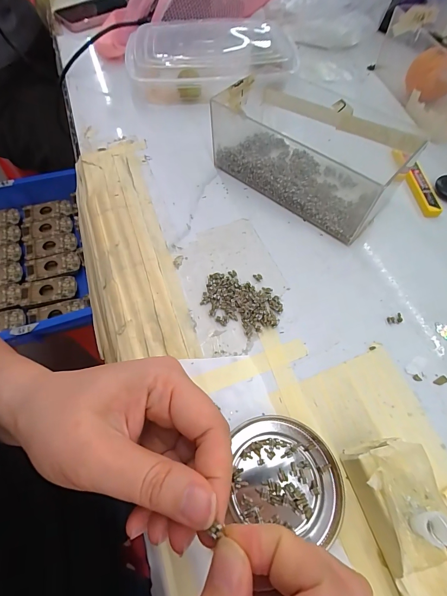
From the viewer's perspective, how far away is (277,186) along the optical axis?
309 mm

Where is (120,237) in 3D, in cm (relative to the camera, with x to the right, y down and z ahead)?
(-9.5, -5.6, 28.9)

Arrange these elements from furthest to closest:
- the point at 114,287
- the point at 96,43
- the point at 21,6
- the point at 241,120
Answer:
the point at 21,6
the point at 96,43
the point at 241,120
the point at 114,287

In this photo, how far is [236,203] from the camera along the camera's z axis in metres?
0.324

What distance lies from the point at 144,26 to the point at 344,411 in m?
0.524

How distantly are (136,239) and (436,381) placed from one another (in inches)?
10.70

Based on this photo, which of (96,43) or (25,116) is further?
(25,116)

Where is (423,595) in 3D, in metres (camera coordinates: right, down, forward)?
(0.096, 0.142, 0.149)

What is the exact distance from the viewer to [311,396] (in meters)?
0.227

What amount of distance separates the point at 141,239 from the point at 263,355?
0.155 meters

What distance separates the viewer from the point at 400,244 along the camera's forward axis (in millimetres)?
300

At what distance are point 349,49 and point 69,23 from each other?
446mm

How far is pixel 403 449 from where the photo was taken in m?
0.172

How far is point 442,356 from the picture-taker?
24.3 centimetres

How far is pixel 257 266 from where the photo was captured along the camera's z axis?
284 millimetres

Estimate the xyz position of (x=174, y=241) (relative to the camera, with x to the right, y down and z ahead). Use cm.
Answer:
(-4.6, -5.4, 29.8)

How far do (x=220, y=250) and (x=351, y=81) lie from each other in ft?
1.153

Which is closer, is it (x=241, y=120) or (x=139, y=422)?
(x=139, y=422)

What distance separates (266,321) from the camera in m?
0.252

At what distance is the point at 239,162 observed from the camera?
0.321 metres

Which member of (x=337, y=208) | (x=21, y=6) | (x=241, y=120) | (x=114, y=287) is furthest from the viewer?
(x=21, y=6)

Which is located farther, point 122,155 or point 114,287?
point 122,155

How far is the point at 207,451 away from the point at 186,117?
0.413 meters
